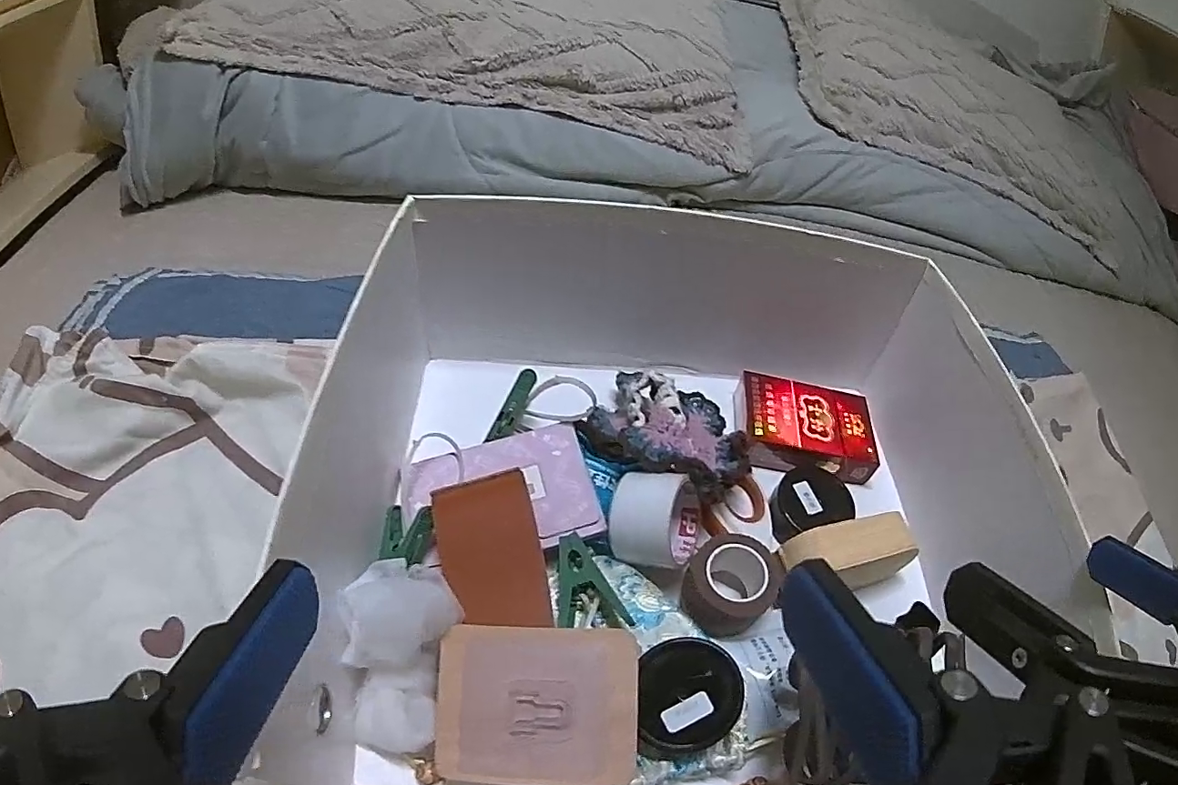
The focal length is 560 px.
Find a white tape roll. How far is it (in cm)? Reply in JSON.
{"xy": [653, 508], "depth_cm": 23.5}
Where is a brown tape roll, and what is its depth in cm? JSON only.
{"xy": [734, 578], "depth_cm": 23.0}
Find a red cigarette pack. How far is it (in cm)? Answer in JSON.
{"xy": [789, 421], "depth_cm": 30.3}
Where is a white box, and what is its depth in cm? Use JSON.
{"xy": [547, 286], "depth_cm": 30.3}
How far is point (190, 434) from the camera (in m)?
0.299
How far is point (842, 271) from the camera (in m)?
0.284
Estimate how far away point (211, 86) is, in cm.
44.7
